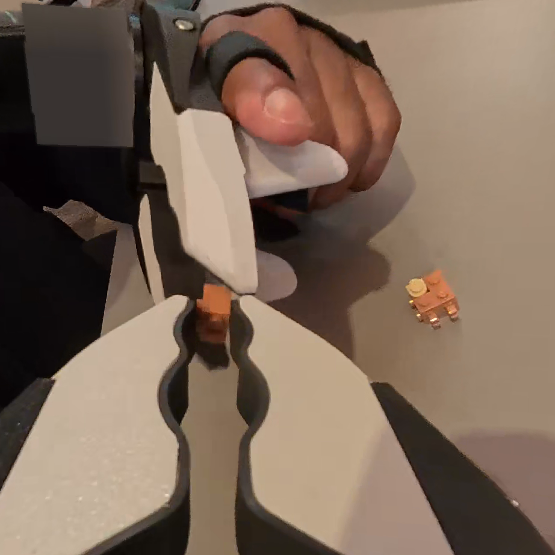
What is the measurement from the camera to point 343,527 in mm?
66

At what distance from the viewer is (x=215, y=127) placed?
0.144m

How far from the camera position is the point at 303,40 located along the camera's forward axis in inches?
8.09

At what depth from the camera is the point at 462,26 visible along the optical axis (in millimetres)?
320

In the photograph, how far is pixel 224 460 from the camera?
24.2 centimetres

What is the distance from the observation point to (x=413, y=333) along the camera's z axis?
9.23 inches

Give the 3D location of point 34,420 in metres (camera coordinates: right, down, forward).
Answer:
(-0.043, 0.025, 0.077)

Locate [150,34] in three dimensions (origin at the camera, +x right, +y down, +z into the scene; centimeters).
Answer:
(-4.6, -8.3, 17.7)

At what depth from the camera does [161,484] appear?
0.225 feet

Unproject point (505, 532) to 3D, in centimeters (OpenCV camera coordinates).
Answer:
(3.2, 3.7, 6.9)

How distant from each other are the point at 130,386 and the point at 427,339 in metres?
0.171

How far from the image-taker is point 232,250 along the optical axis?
5.08 inches

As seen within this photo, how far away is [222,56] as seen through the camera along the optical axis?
167 millimetres
